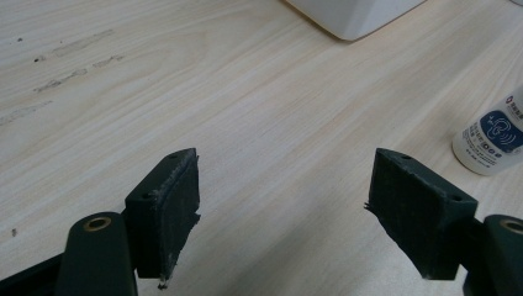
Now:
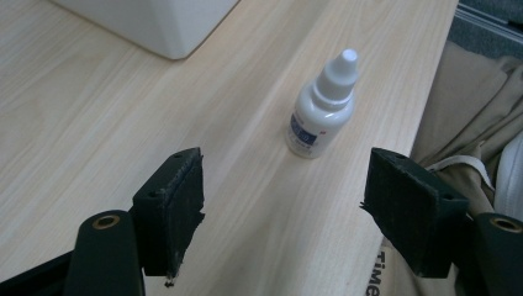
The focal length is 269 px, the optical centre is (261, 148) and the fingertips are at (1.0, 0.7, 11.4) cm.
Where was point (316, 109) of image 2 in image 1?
out of view
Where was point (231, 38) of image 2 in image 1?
[396, 41]
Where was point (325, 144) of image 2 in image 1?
[517, 160]
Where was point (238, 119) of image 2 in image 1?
[399, 110]
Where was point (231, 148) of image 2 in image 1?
[390, 135]
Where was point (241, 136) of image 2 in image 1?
[402, 127]
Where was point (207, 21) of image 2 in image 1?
[387, 15]
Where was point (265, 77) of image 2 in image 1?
[429, 83]
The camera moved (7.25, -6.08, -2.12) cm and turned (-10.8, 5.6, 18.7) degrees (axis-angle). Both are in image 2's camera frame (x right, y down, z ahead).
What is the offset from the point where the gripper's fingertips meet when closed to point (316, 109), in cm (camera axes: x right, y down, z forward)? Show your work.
In image 1: out of view, so can't triangulate
Depth ≈ 13.9 cm
Right of the camera = (x − centre x) × depth ÷ focal length = (316 − 261) × 13.9 ÷ 269 = 2.8 cm
Down from the camera = (y − centre y) × depth ÷ focal length = (109 − 148) × 13.9 ÷ 269 = -2.0 cm
Offset = (right, down, depth) − fingertips = (2.8, -2.0, 13.9) − (1.0, 0.7, 11.4) = (1.8, -2.7, 2.5) cm
Between the fingers? no
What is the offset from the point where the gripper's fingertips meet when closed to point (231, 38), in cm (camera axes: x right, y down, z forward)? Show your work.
In image 1: (396, 41)
Lens distortion: small
With the camera's turn undone = (396, 41) rotated by (10.8, -5.6, -18.7) degrees = (326, -55)
Parallax in x = 326 − 231 = 95 px
Pixels from centre = 326 − 261 = 65 px
Depth = (focal length × move right − pixels from centre × move ahead) ÷ parallax = (269 × 7.25 − 65 × (-2.12)) ÷ 95 = (1950.25 − (-137.8)) ÷ 95 = 2088.05 ÷ 95 = 22.0 cm
Right of the camera = (x − centre x) × depth ÷ focal length = (231 − 261) × 22.0 ÷ 269 = -2.5 cm
Down from the camera = (y − centre y) × depth ÷ focal length = (38 − 148) × 22.0 ÷ 269 = -9.0 cm
Offset = (right, down, depth) − fingertips = (-2.5, -9.0, 22.0) − (1.0, 0.7, 11.4) = (-3.5, -9.7, 10.6) cm
Between the fingers? no
